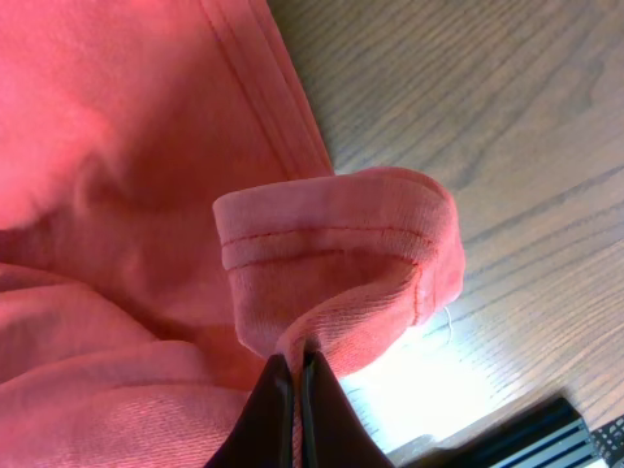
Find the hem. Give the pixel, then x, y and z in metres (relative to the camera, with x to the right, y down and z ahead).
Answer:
(329, 234), at (0.005, 0.000, 0.125)

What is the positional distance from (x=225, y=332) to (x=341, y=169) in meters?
0.111

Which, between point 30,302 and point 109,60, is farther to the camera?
point 30,302

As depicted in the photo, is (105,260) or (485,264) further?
(485,264)

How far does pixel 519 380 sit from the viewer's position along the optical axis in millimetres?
314

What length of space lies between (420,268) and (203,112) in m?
0.131

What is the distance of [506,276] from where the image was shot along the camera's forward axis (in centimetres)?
27.1

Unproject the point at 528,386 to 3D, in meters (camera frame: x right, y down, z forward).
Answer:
(0.161, 0.114, 0.319)

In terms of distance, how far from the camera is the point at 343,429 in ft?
0.201

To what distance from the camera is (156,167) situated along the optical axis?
0.203m

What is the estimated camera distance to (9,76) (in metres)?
0.173

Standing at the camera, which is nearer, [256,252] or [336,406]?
[336,406]

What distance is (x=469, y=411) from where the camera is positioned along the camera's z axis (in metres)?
0.319

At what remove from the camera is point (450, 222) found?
0.405 ft

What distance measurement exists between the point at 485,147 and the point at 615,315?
175mm

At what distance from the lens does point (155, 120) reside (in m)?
0.194

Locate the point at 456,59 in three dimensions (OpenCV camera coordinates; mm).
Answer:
(71, -86, 208)

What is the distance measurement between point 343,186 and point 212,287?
0.427 ft
